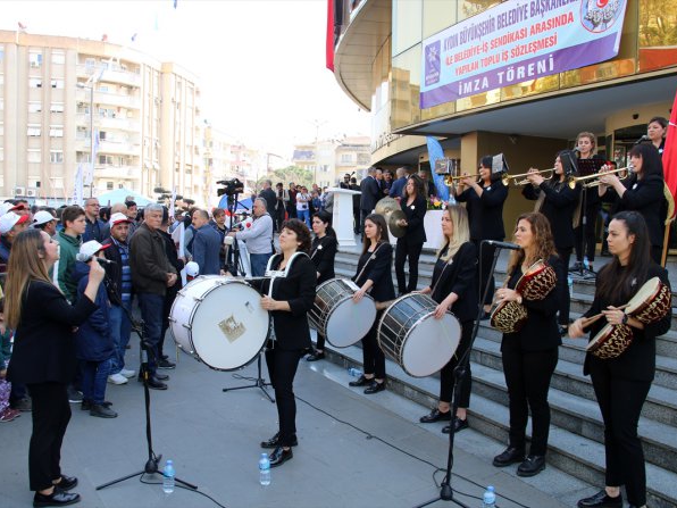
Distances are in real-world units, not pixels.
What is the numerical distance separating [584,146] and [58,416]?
6.14 m

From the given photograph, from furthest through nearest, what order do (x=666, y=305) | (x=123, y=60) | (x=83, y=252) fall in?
(x=123, y=60), (x=83, y=252), (x=666, y=305)

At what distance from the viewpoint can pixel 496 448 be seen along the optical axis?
5051 millimetres

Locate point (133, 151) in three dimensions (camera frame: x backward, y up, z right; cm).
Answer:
(-6444, 1174, -2355)

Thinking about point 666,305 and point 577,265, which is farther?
point 577,265

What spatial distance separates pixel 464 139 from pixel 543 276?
1171 cm

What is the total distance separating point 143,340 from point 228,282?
2.81 ft

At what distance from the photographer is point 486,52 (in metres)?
11.4

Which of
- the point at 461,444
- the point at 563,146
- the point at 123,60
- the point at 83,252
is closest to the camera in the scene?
the point at 83,252

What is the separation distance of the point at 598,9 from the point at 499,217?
15.1 ft

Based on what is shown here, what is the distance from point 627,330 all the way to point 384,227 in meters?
3.35

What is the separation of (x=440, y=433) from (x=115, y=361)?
4096 millimetres

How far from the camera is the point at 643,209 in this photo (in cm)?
516

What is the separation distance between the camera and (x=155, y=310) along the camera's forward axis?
688 cm

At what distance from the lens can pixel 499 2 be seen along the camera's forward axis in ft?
36.0

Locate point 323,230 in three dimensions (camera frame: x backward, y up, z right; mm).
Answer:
(-7430, 316, -203)

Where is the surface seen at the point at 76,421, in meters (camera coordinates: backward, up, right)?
(-5.70, -1.70, -2.66)

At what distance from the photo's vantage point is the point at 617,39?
350 inches

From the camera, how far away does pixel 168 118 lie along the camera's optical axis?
70502 millimetres

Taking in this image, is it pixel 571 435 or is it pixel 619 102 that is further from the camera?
pixel 619 102

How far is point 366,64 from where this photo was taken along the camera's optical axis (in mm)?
24469

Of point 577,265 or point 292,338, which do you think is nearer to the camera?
point 292,338

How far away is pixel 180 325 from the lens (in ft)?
15.2
